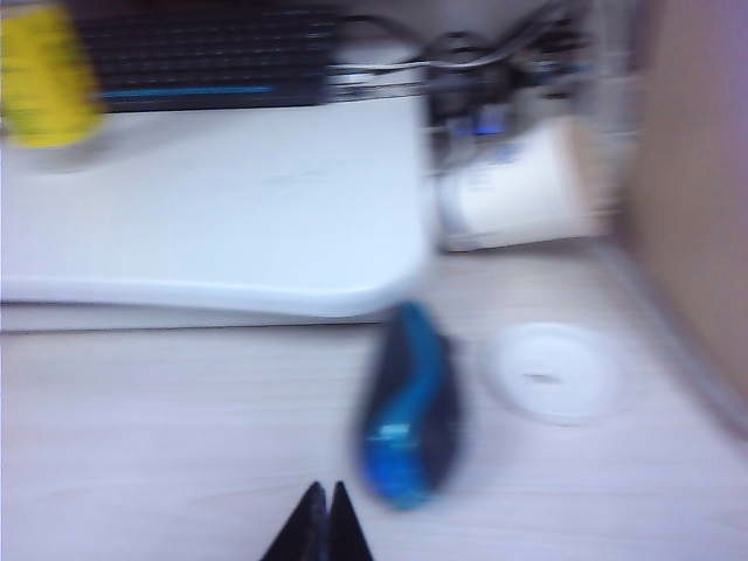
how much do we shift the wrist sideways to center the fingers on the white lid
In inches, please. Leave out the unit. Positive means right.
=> 3.8
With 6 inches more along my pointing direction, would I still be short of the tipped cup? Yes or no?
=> Yes.
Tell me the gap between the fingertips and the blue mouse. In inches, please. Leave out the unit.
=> 4.6
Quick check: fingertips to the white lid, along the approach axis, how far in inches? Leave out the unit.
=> 6.1
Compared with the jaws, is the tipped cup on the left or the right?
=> right
